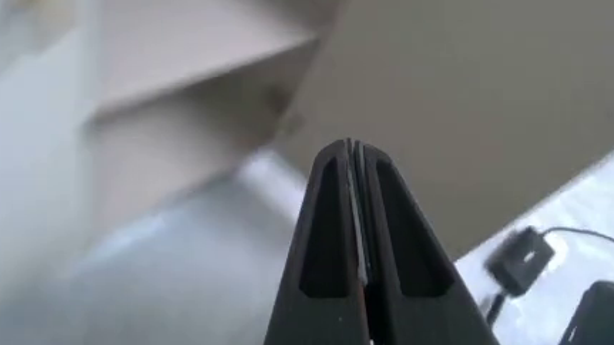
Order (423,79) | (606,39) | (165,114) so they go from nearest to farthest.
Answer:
(606,39), (423,79), (165,114)

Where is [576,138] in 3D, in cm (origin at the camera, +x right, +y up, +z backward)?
(31.7, 3.9, -53.3)

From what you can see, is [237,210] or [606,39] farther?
[237,210]

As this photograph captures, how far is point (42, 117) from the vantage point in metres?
0.394

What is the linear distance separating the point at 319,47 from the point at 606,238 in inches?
43.76

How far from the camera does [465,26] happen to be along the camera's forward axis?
1.781ft

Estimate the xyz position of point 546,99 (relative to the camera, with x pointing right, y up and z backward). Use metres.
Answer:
(0.280, 0.086, -0.532)

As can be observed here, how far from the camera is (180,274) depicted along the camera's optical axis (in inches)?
31.61

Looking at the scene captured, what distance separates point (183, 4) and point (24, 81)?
0.304 m

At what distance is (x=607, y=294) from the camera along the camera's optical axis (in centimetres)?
50.0

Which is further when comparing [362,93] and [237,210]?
[237,210]

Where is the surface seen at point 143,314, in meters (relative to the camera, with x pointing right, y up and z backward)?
(-0.265, -0.230, -0.751)

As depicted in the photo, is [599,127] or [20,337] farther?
[20,337]

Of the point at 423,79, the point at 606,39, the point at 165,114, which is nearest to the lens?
the point at 606,39

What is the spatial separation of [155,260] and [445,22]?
59.1 cm

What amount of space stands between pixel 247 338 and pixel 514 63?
0.606 m

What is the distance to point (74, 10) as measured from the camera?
1.107 feet

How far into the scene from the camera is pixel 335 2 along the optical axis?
630mm

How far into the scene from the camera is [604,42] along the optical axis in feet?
1.544

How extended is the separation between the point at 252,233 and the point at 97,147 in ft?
1.059

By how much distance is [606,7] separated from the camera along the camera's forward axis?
1.498 ft

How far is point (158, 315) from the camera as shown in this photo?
0.759m

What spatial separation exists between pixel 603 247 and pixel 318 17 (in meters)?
1.120
